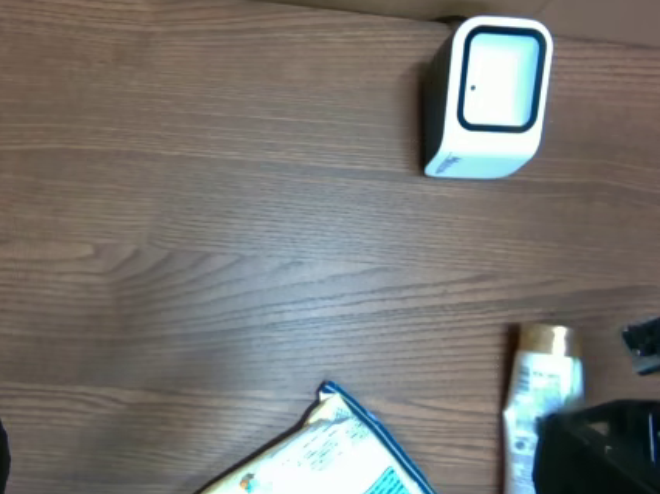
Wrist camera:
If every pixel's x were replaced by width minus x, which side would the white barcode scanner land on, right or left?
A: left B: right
A: left

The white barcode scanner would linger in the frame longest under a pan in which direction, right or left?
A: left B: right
B: right

